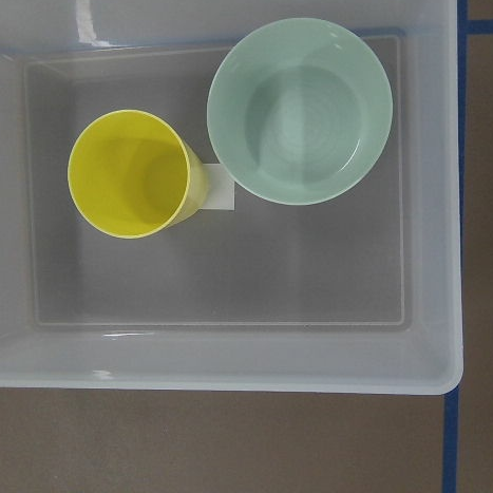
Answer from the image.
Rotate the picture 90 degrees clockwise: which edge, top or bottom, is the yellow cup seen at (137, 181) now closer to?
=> top
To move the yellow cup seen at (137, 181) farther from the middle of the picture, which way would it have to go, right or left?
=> left
